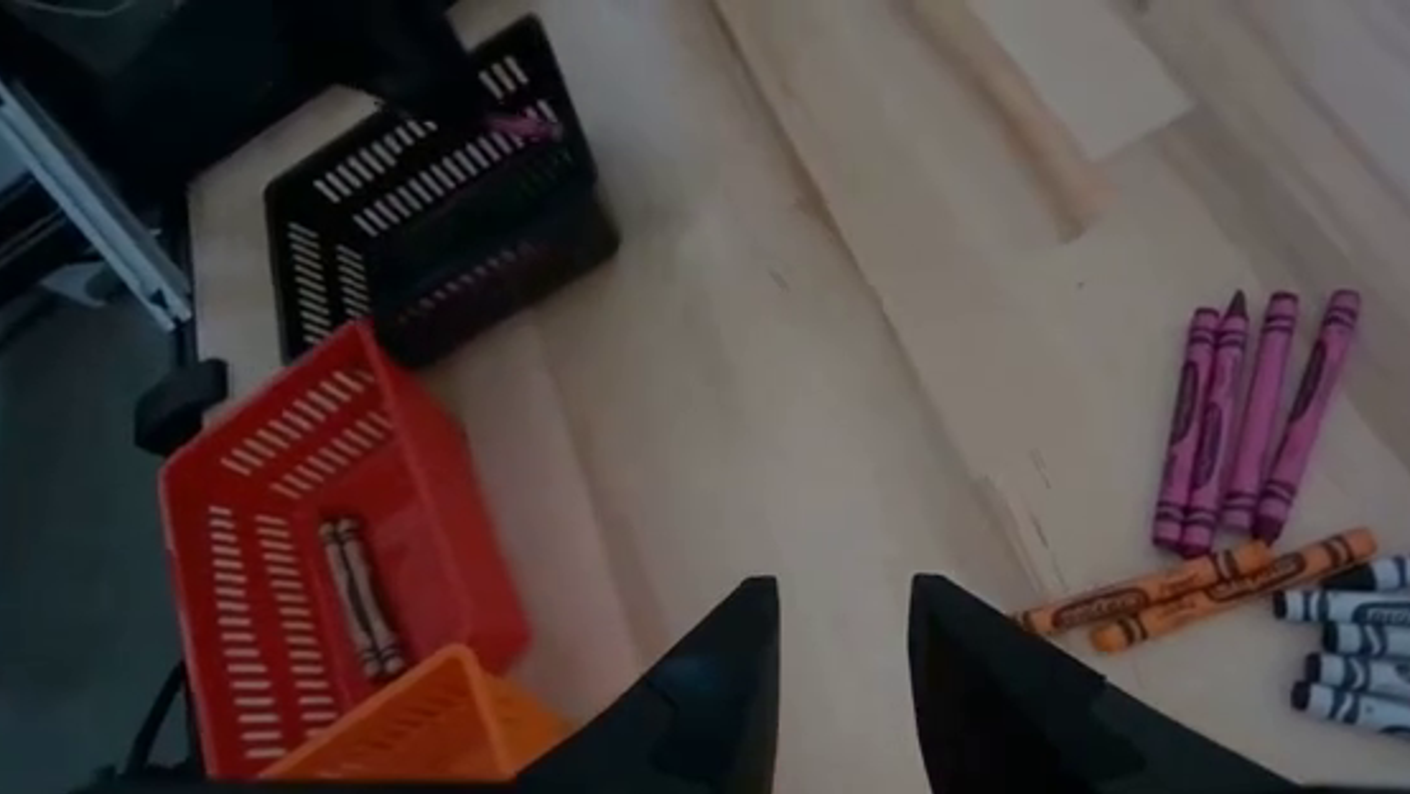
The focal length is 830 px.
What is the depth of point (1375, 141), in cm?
27.9
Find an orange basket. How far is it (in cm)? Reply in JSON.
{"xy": [451, 726], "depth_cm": 28.9}
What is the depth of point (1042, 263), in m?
0.304
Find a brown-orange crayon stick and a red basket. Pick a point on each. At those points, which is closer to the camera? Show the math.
Brown-orange crayon stick: pixel (1347, 548), depth ≈ 23.7 cm
Red basket: pixel (339, 444), depth ≈ 36.4 cm
Compare the depths: 23.7 < 36.4
Closer: brown-orange crayon stick
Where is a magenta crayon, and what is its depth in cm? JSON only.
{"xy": [1329, 352], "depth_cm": 25.5}
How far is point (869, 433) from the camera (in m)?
0.305
